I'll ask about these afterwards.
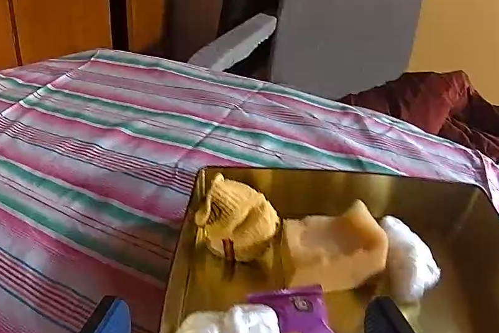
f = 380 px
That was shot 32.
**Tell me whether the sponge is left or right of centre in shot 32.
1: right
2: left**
1

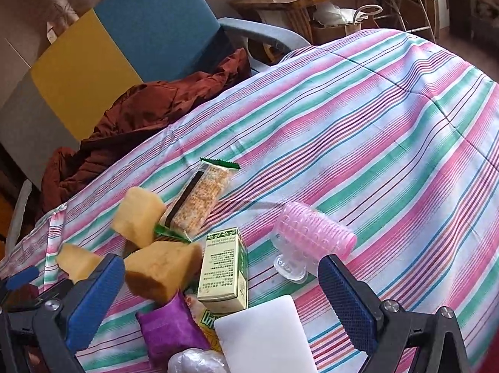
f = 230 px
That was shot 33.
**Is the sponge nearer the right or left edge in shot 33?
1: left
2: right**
1

